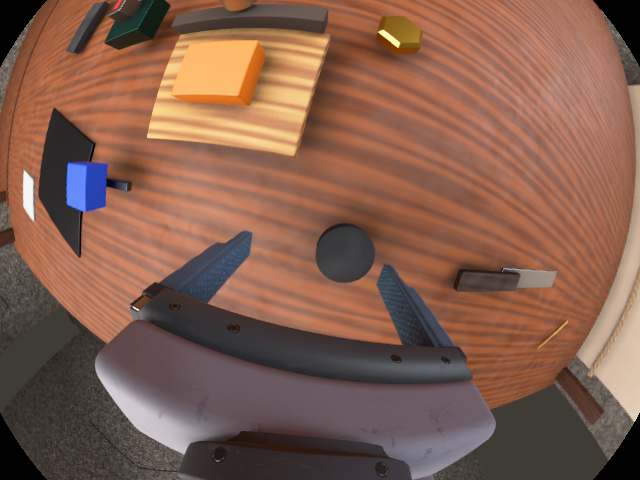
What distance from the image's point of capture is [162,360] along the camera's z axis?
4.2cm

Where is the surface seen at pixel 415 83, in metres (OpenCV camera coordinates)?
(0.107, -0.176, 0.186)

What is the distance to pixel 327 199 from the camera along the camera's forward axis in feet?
0.745

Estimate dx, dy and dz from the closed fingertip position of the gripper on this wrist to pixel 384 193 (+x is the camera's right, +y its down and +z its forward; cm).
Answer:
(7.2, -6.9, 1.6)

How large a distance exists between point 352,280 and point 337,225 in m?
0.055

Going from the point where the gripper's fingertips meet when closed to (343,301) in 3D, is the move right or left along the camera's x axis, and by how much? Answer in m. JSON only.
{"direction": "right", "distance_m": 0.032}

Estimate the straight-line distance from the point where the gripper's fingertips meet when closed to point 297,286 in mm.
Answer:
65

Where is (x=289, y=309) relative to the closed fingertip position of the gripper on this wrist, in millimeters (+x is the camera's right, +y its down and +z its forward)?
(-35, 69, 59)

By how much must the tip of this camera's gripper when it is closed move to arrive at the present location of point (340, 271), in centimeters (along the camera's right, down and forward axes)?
(2.2, 1.0, -0.7)

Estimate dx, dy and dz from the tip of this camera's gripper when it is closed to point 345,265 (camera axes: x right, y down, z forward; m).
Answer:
(0.027, 0.004, -0.009)

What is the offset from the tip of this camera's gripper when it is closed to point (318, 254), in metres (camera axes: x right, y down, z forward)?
(0.002, -0.006, -0.008)

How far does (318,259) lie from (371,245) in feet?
0.165

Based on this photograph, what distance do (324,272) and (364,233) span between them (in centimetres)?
5.2

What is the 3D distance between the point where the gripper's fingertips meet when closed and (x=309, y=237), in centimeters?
3.9

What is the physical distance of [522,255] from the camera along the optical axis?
24.2 centimetres

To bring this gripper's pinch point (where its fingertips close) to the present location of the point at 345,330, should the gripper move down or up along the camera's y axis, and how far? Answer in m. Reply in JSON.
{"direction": "down", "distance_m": 0.102}

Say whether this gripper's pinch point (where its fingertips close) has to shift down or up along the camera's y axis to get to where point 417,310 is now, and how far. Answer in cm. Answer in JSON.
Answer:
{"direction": "down", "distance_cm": 2.7}

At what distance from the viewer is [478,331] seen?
0.281 meters

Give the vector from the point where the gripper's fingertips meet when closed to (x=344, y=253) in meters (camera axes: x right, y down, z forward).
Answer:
(0.025, -0.007, -0.013)

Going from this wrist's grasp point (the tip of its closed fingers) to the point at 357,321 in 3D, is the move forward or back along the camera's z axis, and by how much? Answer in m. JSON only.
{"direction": "forward", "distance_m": 0.063}
